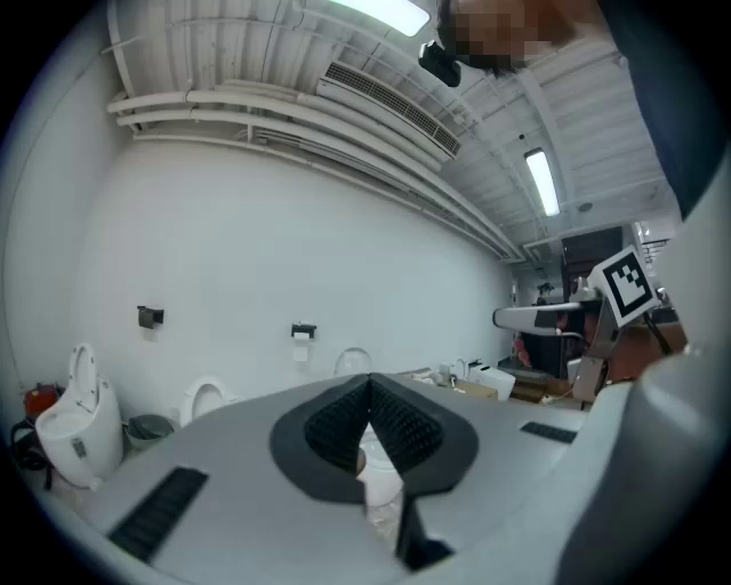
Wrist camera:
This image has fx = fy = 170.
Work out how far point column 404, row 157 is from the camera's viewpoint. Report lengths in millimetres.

1225 millimetres

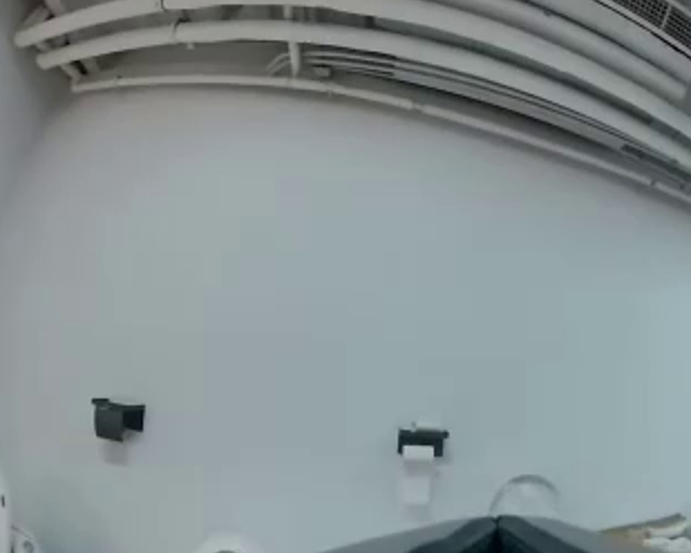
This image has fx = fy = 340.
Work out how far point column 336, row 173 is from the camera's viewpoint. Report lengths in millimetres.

1484 millimetres

